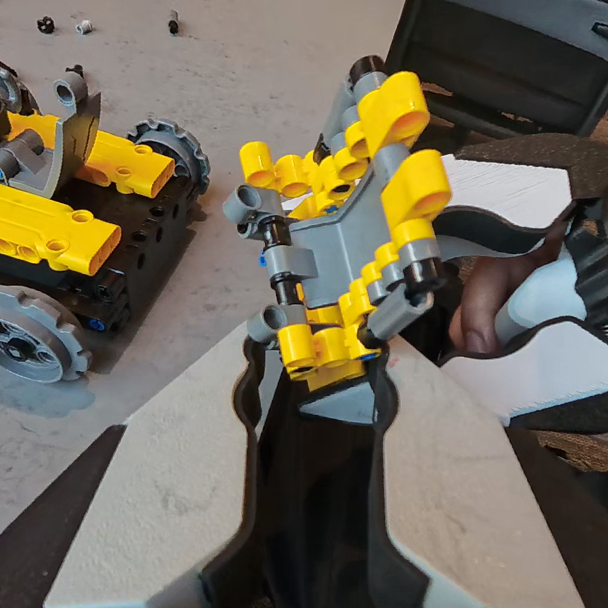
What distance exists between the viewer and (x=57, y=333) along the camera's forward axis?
0.15m

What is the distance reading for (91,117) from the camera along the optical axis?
0.18 metres

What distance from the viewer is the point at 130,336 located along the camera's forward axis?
0.636ft

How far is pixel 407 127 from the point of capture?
0.10 m

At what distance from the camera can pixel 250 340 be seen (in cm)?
12.2

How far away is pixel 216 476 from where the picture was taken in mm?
79

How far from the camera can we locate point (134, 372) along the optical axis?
0.600 ft

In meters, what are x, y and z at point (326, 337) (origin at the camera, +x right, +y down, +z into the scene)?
(0.005, 0.009, 0.115)

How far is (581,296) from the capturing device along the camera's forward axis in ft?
0.56

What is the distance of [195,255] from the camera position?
0.23 metres
